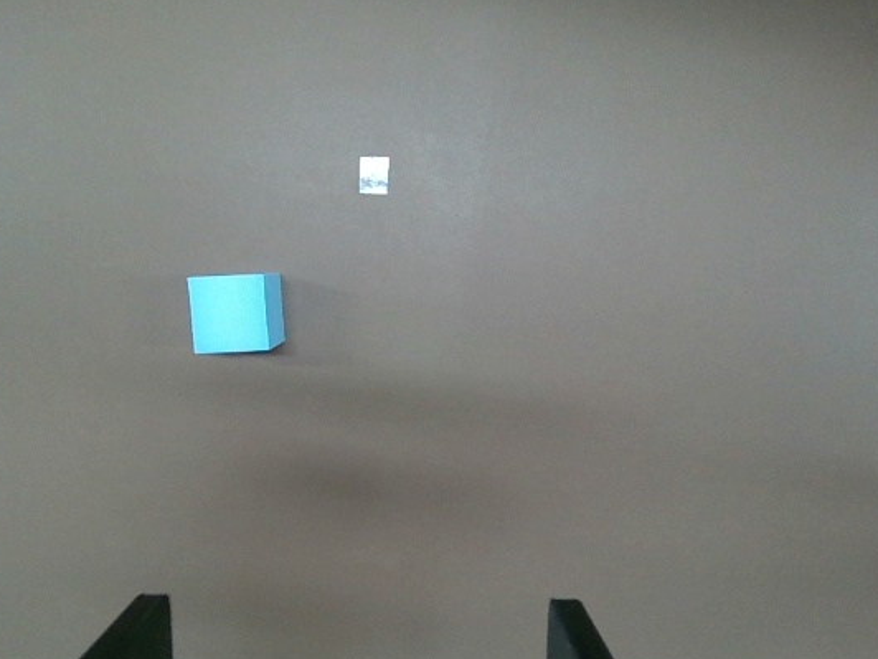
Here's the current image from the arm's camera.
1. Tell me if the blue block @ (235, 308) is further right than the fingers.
no
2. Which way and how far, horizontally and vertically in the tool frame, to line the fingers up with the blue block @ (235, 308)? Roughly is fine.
The gripper should go 12 cm left and 8 cm up.
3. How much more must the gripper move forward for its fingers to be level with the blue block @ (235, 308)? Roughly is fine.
It's 34 cm.
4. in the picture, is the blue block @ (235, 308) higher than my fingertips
Yes.
